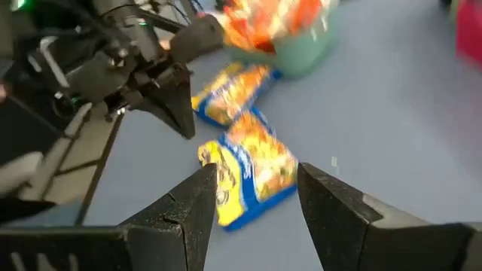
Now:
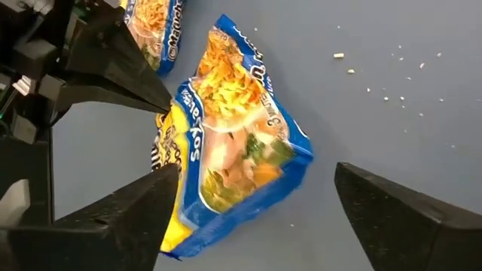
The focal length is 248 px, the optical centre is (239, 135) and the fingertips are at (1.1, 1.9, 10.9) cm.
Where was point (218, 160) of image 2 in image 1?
[265, 177]
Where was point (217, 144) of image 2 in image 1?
[264, 170]
